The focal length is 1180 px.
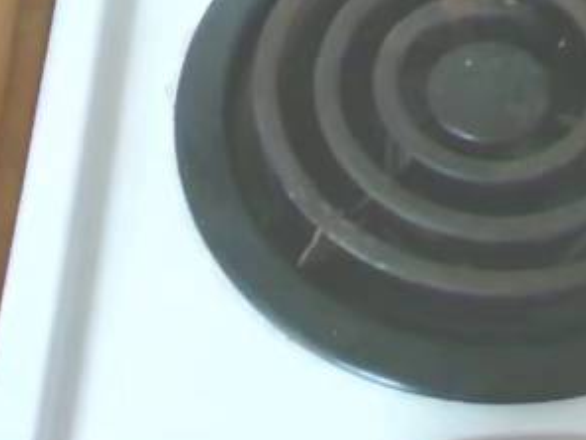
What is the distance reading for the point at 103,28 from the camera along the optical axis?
38.7 cm

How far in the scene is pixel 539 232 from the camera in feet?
1.101

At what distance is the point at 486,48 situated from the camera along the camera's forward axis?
14.51 inches

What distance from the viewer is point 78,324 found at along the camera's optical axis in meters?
0.344

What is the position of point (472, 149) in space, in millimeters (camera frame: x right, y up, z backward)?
(54, 21, -354)

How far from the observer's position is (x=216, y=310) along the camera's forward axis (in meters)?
0.343

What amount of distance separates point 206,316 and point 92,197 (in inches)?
2.05

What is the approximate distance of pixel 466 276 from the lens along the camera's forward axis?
0.333m

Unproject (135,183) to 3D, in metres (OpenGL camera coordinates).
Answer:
(-0.047, 0.011, -0.362)

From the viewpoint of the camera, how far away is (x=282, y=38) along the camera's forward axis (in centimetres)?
37.6

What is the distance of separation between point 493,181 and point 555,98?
0.037 metres

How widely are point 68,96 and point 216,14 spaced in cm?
5.2

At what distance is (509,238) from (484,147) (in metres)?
0.033

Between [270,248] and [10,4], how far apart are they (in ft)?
0.391

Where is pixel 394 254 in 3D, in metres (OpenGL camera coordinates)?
(0.029, -0.010, -0.337)

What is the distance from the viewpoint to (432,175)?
34.9 cm

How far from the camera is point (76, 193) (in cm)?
36.2

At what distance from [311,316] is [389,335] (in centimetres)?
2.3
